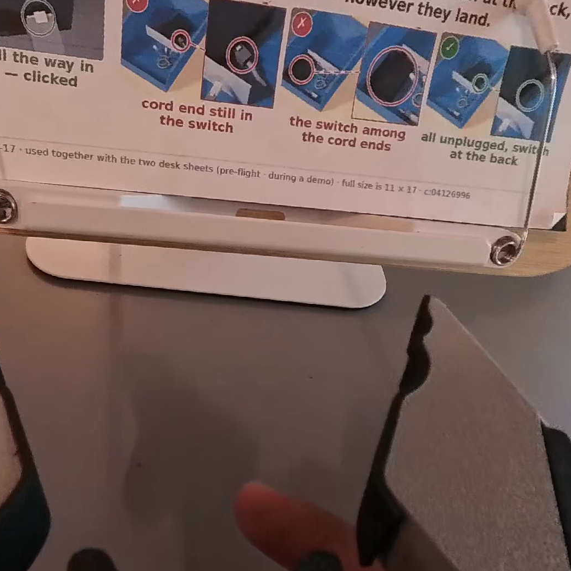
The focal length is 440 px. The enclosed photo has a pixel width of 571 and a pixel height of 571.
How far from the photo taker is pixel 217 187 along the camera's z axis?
168mm

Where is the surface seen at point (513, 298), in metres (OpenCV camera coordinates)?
(0.147, 0.012, 0.332)

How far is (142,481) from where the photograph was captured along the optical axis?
0.574 feet

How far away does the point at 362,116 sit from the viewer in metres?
0.181

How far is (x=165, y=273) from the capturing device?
10.13 inches

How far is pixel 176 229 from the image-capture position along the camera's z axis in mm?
156

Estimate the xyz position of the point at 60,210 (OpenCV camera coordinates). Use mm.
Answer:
(-78, -25, 142)

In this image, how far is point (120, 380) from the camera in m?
0.205

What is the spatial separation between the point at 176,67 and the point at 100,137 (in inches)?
1.41

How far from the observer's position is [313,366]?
24.5 cm

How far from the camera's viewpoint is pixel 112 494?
0.167m

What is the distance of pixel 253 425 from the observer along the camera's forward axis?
0.210m

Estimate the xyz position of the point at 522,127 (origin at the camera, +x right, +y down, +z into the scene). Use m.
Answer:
(0.089, -0.060, 0.201)
